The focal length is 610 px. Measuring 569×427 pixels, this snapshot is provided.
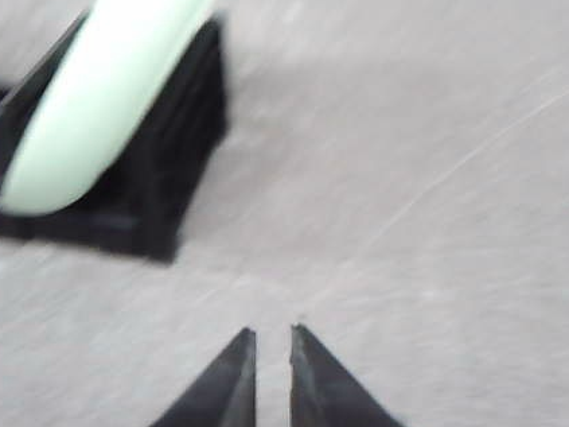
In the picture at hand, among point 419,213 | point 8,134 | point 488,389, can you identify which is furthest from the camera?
point 419,213

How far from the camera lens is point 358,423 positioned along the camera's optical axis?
0.09m

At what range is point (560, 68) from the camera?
45.3 centimetres

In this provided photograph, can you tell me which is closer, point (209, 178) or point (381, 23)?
point (209, 178)

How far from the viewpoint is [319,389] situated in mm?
96

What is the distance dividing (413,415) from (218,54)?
0.705 ft

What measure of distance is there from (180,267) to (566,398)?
0.605 feet

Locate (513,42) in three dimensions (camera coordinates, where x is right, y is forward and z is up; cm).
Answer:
(18.0, 48.1, 13.4)

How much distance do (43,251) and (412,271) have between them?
190 mm

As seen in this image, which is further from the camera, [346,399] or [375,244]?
[375,244]

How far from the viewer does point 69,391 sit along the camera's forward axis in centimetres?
25.8

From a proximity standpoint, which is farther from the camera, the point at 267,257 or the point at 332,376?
the point at 267,257

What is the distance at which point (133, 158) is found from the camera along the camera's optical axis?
26.5 centimetres

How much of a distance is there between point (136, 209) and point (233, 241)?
2.23 inches

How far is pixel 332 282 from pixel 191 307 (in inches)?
2.77

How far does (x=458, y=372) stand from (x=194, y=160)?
0.17m

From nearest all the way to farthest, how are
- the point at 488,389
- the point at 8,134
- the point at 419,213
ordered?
the point at 488,389 → the point at 8,134 → the point at 419,213

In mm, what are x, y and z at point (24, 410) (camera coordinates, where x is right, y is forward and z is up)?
(-107, 251, -81)

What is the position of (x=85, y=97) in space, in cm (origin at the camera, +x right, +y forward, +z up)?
(-6.9, 20.9, 4.0)

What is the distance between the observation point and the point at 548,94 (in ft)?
1.40

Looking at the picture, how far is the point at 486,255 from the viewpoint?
1.041ft

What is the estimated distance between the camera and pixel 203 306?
291mm

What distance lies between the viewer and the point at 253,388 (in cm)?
10.6
